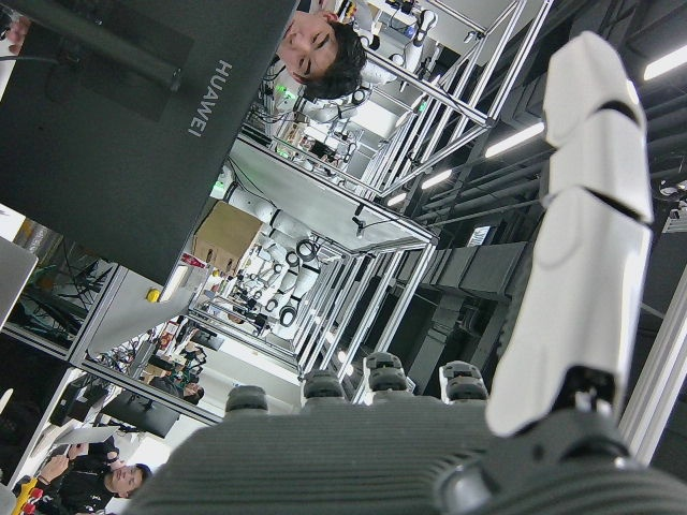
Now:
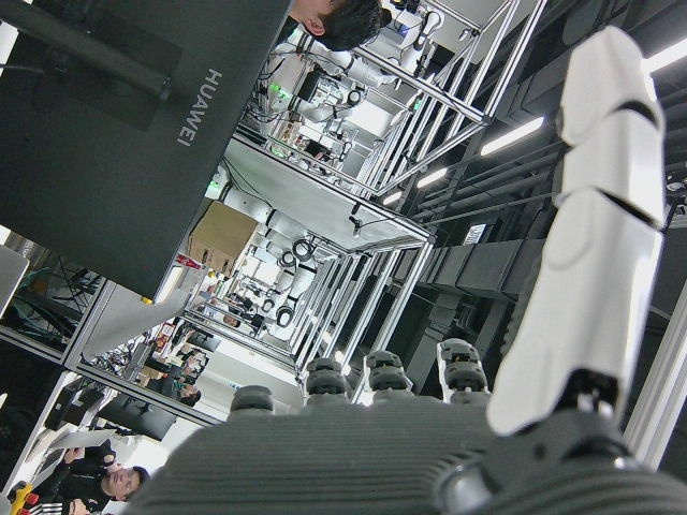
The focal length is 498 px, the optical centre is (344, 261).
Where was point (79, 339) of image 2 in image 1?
[85, 335]
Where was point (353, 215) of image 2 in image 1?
[357, 215]
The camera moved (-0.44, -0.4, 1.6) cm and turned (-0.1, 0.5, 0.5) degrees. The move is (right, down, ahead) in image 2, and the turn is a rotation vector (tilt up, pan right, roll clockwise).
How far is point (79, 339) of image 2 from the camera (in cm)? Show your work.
Match in image 1: (85, 335)
Lens distortion: small
Without the rotation = (85, 335) rotated by (0.1, -0.5, -0.5) degrees = (80, 337)
Parallax in y = 337 - 339 = -2 px, too small to triangulate
Depth ≈ 202.5 cm
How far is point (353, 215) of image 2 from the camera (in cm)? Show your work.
Match in image 1: (357, 215)
Lens distortion: small
Without the rotation = (357, 215) rotated by (0.1, -0.5, -0.5) degrees = (352, 214)
Parallax in x = 352 - 353 = -1 px, too small to triangulate
Depth ≈ 226.6 cm
